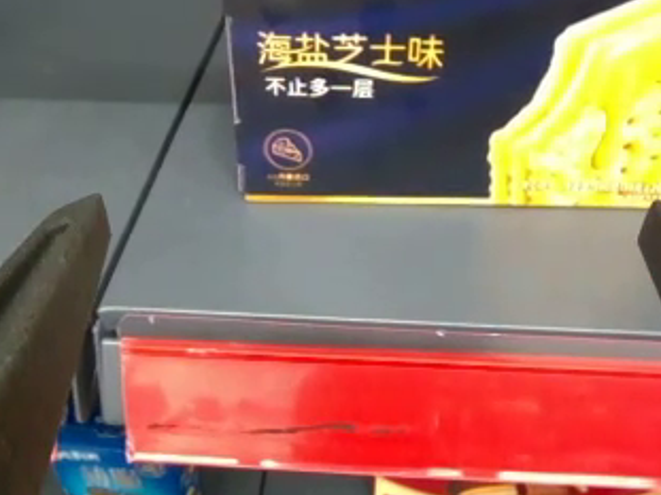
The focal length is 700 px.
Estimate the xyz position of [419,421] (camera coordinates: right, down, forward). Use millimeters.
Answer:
(27, 54, 217)

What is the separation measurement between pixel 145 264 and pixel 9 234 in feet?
0.183

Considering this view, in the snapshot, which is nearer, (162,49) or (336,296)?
(336,296)

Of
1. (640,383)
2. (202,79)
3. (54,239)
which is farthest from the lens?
(202,79)

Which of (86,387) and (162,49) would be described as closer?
(86,387)

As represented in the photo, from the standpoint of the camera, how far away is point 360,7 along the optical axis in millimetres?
216

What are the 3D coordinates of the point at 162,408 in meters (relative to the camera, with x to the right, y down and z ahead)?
(-0.053, 0.051, 0.221)

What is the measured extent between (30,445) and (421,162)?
18.6 centimetres

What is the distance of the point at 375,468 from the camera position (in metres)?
0.221

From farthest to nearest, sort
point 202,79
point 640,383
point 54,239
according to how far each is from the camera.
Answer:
point 202,79, point 640,383, point 54,239

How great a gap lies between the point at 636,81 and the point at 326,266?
0.119 meters

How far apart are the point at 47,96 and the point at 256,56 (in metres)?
0.151

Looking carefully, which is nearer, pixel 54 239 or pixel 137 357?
pixel 54 239

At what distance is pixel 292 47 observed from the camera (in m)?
0.225

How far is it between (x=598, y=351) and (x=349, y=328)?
0.248ft

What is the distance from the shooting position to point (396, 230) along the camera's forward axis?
0.252 m

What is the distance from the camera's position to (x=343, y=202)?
264 millimetres

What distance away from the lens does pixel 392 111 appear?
238mm

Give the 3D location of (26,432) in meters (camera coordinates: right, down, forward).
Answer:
(-0.038, 0.023, 0.088)

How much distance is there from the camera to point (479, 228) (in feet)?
0.831

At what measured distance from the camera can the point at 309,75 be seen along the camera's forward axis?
23.1 cm

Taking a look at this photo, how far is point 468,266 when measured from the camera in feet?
0.777

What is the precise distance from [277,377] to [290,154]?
0.269ft
